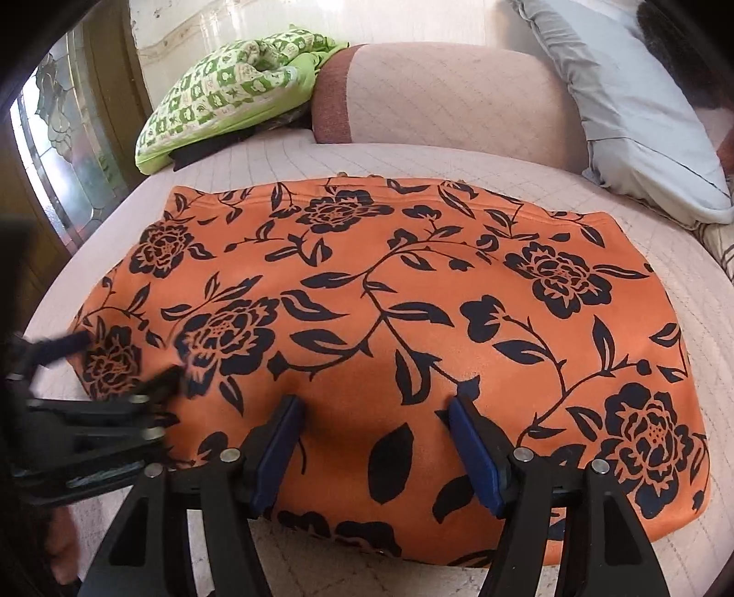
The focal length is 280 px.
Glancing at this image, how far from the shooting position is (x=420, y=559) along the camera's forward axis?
7.9 cm

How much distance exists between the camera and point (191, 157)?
0.443 m

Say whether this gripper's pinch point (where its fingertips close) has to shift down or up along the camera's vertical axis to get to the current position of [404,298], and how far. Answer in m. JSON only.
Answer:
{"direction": "up", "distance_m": 0.049}

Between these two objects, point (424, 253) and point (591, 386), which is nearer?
point (591, 386)

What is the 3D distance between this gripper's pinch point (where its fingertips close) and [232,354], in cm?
7.4

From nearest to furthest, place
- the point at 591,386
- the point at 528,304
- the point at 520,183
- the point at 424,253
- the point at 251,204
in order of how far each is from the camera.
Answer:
the point at 591,386 → the point at 528,304 → the point at 424,253 → the point at 251,204 → the point at 520,183

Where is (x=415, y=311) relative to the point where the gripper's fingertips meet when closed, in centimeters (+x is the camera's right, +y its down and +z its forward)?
(2.1, -4.2, 0.8)

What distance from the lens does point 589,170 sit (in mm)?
297

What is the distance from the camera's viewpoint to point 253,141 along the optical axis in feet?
1.467

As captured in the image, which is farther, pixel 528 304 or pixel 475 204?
pixel 475 204

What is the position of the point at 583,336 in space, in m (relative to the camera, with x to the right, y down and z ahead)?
(0.114, 0.007, 0.122)

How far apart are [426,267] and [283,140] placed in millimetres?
478

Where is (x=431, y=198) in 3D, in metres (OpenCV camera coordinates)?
(0.049, -0.101, 0.212)

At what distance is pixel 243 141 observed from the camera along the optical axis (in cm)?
45.6

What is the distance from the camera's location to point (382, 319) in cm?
13.6

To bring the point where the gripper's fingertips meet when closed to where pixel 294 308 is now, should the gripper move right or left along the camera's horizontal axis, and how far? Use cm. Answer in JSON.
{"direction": "left", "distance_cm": 4.2}

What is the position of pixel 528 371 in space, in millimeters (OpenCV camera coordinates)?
(73, 22, 115)

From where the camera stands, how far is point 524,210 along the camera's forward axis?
0.199 meters

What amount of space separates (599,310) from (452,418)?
0.377 ft

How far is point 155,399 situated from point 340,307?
108mm

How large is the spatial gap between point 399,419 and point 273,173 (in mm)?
384

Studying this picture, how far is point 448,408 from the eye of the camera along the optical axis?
0.350 feet

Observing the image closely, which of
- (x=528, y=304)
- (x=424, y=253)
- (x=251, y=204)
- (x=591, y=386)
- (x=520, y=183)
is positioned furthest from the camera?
(x=520, y=183)

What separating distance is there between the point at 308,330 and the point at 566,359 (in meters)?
0.130

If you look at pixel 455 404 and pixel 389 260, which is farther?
pixel 389 260

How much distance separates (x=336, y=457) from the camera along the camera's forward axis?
0.101m

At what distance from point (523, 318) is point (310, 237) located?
14.3cm
